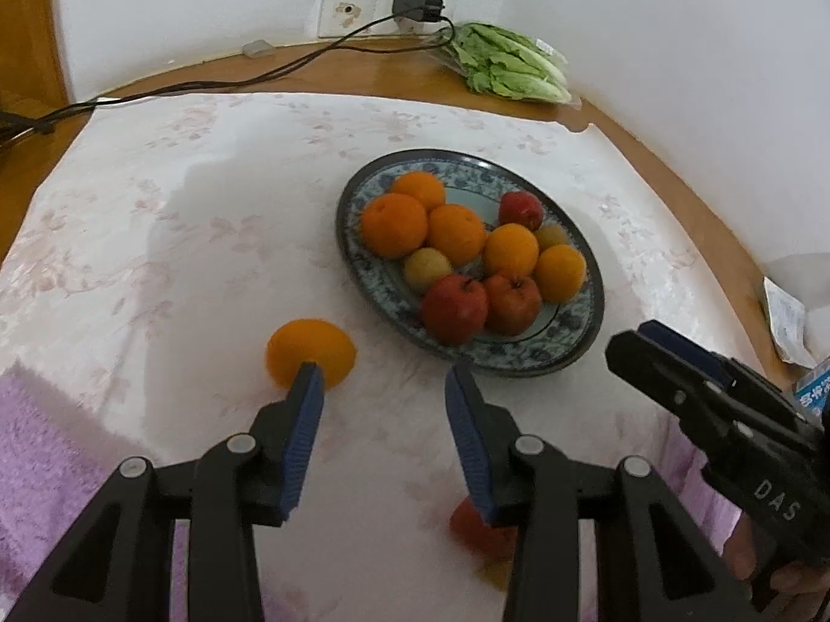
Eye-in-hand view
1. What's the depth of the blue patterned plate at (563, 333) in this frame?
19.5cm
2. Find the true width of the red apple at (455, 303).
3.1cm
3. Set the gripper width for the orange at (391, 221): how wide is it?
3.4cm
4. Say how far the blue patterned plate at (563, 333) is from the red apple at (455, 303).
8.1cm
5. What's the z-distance of the red apple at (455, 303) from the camera?
16.4cm
